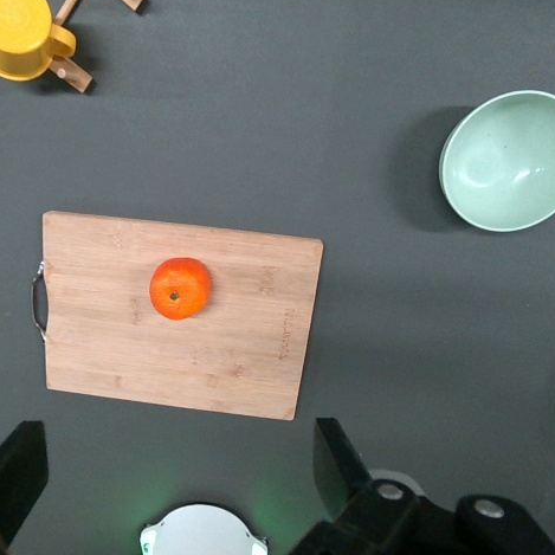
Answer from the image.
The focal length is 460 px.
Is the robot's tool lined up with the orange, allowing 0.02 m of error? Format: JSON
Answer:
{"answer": false}
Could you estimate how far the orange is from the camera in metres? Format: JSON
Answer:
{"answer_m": 0.496}
